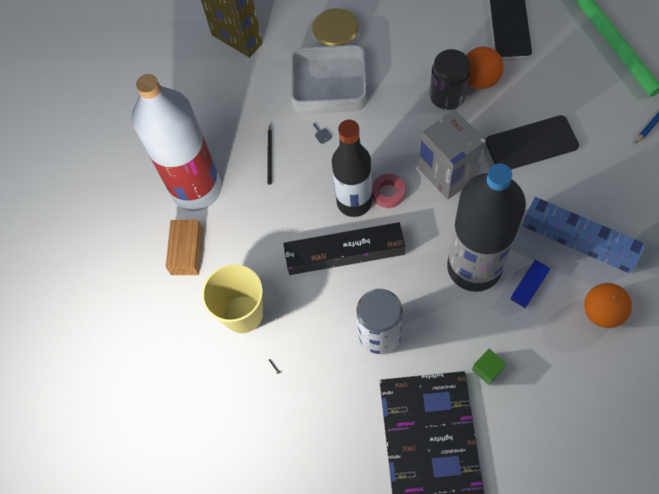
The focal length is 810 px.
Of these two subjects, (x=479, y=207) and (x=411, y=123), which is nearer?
(x=479, y=207)

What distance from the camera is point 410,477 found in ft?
3.820

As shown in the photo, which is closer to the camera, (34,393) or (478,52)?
(34,393)

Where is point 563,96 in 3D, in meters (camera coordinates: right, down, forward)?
(0.408, -0.262, 1.411)

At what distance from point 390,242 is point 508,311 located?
0.213 m

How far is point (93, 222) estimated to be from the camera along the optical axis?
1.372m

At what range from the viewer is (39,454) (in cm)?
122.4

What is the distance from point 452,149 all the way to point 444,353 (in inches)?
12.37

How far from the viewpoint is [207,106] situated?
1449mm

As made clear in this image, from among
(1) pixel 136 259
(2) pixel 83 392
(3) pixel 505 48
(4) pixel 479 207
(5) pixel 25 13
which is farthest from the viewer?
(5) pixel 25 13

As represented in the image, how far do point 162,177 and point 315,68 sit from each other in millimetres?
367

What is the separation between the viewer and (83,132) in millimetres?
1444

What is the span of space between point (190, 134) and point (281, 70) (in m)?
0.345

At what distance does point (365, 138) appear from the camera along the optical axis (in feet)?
4.602

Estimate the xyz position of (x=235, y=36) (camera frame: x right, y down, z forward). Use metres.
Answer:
(-0.169, -0.376, 1.450)

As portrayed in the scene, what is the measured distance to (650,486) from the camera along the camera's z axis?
3.779ft

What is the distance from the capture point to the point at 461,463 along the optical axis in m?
1.167
